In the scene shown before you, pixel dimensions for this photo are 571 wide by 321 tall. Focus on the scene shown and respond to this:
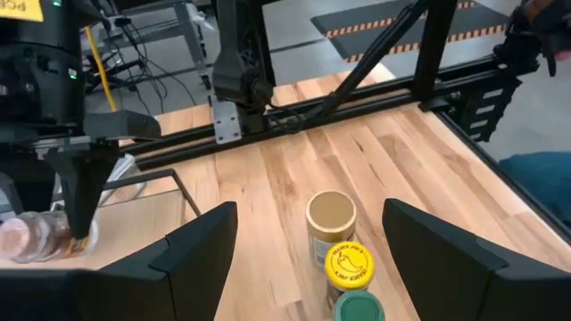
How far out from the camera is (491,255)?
64 millimetres

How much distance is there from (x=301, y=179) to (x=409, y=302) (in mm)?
249

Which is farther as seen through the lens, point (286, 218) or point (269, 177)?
point (269, 177)

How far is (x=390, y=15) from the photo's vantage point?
269.1 cm

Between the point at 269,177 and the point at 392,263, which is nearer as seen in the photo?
the point at 392,263

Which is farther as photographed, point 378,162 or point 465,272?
point 378,162

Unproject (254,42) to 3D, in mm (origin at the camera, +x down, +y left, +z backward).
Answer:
(-213, 58, -506)

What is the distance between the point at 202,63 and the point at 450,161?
78.48 inches

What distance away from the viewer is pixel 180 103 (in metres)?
2.096

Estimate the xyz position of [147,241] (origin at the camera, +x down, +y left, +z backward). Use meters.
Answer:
(0.078, 0.141, -0.290)

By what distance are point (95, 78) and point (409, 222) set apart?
111.76 inches

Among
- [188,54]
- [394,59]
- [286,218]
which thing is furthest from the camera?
[188,54]

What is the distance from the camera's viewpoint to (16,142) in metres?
0.219

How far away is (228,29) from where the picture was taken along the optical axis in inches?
17.97

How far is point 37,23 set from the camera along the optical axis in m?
0.227

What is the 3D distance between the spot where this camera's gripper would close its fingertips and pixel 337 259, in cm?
20.4

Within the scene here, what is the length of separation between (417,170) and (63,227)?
49.2 cm

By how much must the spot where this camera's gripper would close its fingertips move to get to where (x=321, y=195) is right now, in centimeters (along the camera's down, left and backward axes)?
(2.0, -3.1, -23.9)

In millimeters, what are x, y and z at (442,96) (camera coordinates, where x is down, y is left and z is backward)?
(-147, -339, -631)

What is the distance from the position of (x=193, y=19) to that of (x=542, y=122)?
7.319 feet

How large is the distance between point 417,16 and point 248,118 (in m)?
0.351

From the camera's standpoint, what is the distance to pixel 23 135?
21.5 cm

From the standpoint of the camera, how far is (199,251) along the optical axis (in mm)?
71

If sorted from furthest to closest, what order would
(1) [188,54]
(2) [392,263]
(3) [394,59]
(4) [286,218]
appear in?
(1) [188,54] > (3) [394,59] > (4) [286,218] > (2) [392,263]

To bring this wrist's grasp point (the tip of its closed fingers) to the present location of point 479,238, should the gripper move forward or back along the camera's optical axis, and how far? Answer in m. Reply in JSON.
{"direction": "back", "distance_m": 0.037}

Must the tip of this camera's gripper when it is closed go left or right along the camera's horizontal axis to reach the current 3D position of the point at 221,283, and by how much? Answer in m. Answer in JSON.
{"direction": "left", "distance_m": 0.030}

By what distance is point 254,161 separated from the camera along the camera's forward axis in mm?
558
